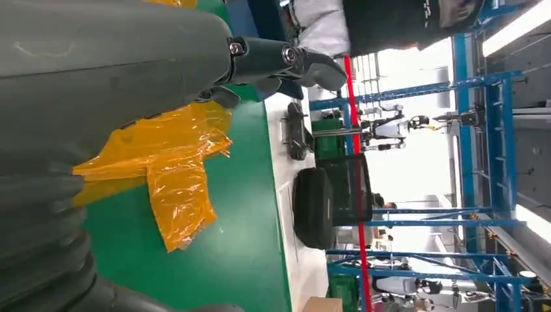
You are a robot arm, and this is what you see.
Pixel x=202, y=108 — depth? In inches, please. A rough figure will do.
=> Around 19 inches.
